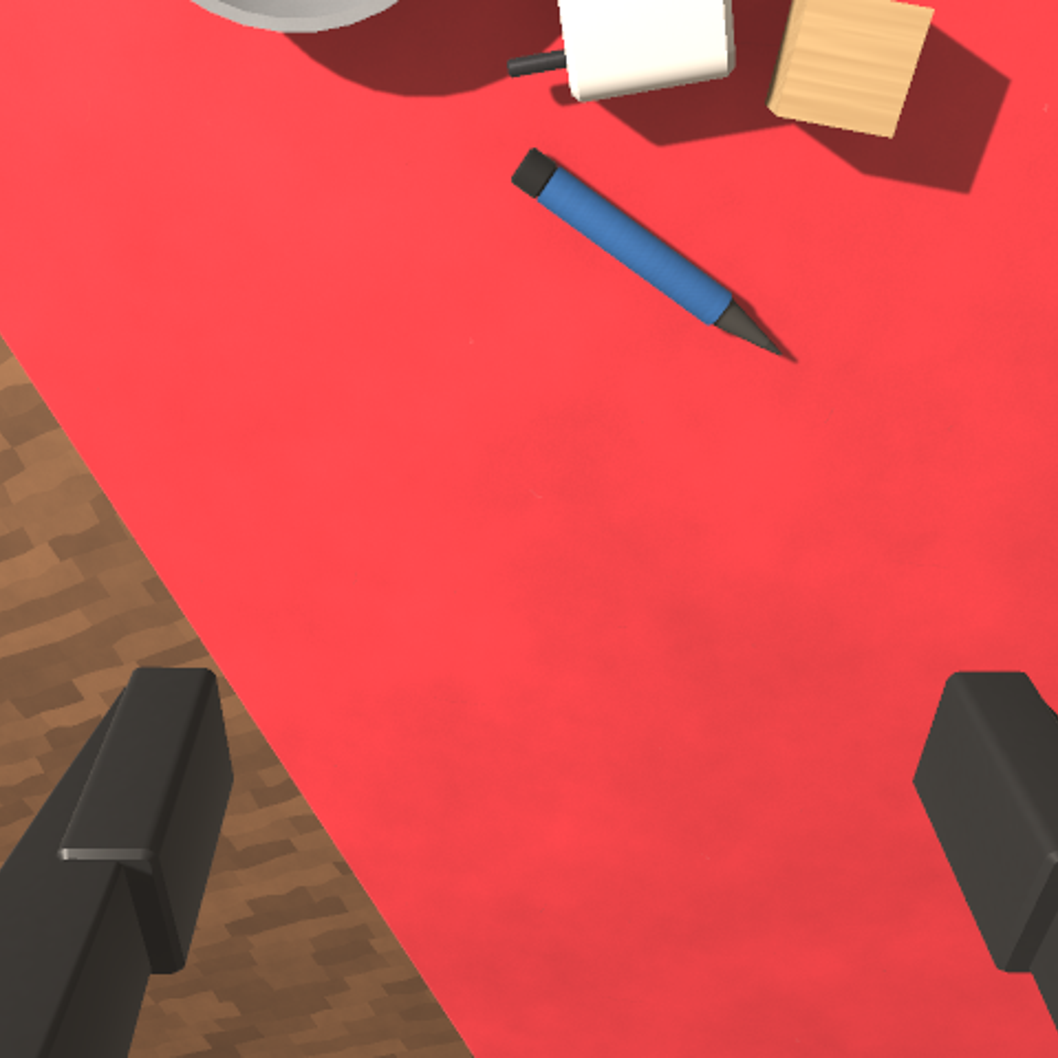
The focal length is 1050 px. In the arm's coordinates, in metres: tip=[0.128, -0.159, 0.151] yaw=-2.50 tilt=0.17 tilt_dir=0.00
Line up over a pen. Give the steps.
Pen: pixel (635, 247)
Spot straight below the gripper: (622, 230)
Offset right in the picture ~ 0.003 m
Offset up in the picture ~ -0.004 m
Picture right, in the arm's axes = (cos(yaw), sin(yaw)) = (cos(-2.50), sin(-2.50)) = (-0.801, -0.598)
Picture up, in the arm's axes = (-sin(yaw), cos(yaw)) = (0.598, -0.801)
Move = offset right * picture right + offset up * picture up = 0.003 * (-0.801, -0.598) + (-0.004) * (0.598, -0.801) = (-0.005, 0.001) m
Target = tip + move = (0.128, -0.159) + (-0.005, 0.001) = (0.123, -0.158) m
Distance to move = sqrt((-0.005)**2 + 0.001**2) = 0.005 m
Lined up already (within 0.02 m)? 0.005 < 0.02, so yes
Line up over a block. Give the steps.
Block: pixel (847, 62)
Spot straight below the gripper: (622, 230)
Offset right in the picture ~ 0.049 m
Offset up in the picture ~ 0.043 m
Picture right, in the arm's axes = (cos(yaw), sin(yaw)) = (cos(-2.50), sin(-2.50)) = (-0.801, -0.598)
Picture up, in the arm's axes = (-sin(yaw), cos(yaw)) = (0.598, -0.801)
Move = offset right * picture right + offset up * picture up = 0.049 * (-0.801, -0.598) + 0.043 * (0.598, -0.801) = (-0.014, -0.064) m
Target = tip + move = (0.128, -0.159) + (-0.014, -0.064) = (0.114, -0.223) m
Distance to move = sqrt((-0.014)**2 + (-0.064)**2) = 0.066 m
Lined up already (within 0.02 m)? 0.066 >= 0.02, so no
